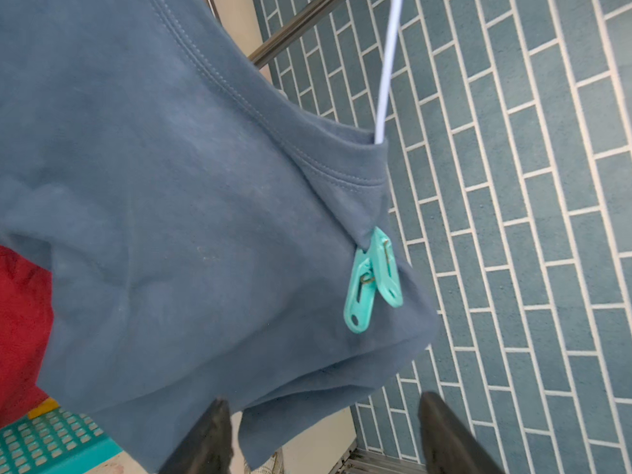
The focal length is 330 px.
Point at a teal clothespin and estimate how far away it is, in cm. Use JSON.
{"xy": [376, 276], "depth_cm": 15.2}
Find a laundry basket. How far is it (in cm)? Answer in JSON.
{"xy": [41, 451], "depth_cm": 28.7}
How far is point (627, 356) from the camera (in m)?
0.440
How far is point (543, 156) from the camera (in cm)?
46.5
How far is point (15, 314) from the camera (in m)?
0.252
